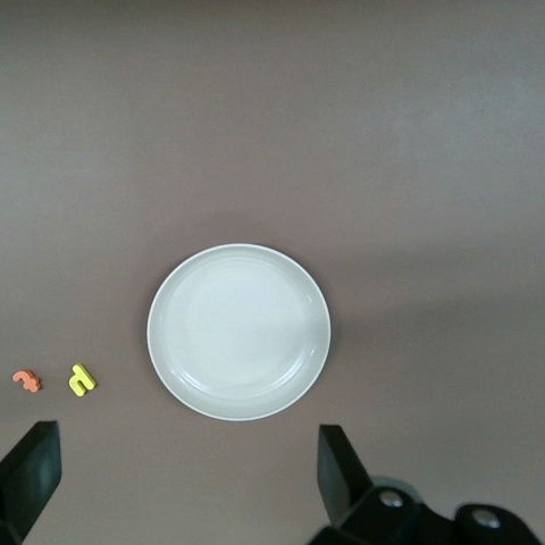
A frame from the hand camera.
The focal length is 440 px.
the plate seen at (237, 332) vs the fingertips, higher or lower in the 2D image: higher
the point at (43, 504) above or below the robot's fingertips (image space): below
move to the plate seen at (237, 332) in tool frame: right by 32 millimetres, down by 43 millimetres, forward by 327 millimetres
